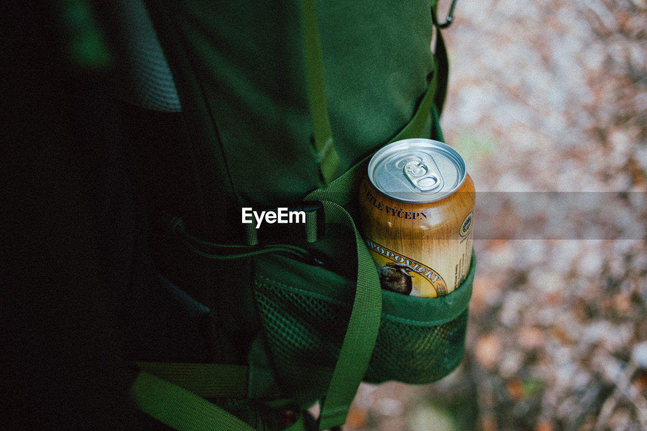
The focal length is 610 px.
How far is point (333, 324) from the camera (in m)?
0.373
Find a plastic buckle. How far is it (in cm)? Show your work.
Location: (293, 225)
Edges: (256, 235), (325, 216)
Apparent span = sqrt((325 - 256)^2 + (235 - 216)^2) = 72 px
Actual span ≈ 3.8 cm
Distance from the camera = focal length * actual span / apparent span = 610 * 3.8 / 72 = 32.2 cm
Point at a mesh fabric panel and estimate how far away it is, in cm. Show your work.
Location: (323, 336)
Edges: (263, 325), (461, 357)
Apparent span = sqrt((461 - 263)^2 + (357 - 325)^2) = 201 px
Actual span ≈ 12.6 cm
Distance from the camera = focal length * actual span / apparent span = 610 * 12.6 / 201 = 38.2 cm
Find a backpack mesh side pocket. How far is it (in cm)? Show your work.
Location: (421, 335)
Edges: (372, 382), (474, 271)
Apparent span = sqrt((474 - 372)^2 + (382 - 271)^2) = 151 px
Actual span ≈ 9.4 cm
Distance from the camera = focal length * actual span / apparent span = 610 * 9.4 / 151 = 38.0 cm
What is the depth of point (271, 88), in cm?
29.4
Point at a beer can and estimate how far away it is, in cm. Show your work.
Location: (418, 217)
Edges: (412, 139), (425, 295)
Apparent span = sqrt((425 - 412)^2 + (295 - 139)^2) = 157 px
Actual span ≈ 8.8 cm
Distance from the camera = focal length * actual span / apparent span = 610 * 8.8 / 157 = 34.2 cm
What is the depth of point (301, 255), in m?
0.354
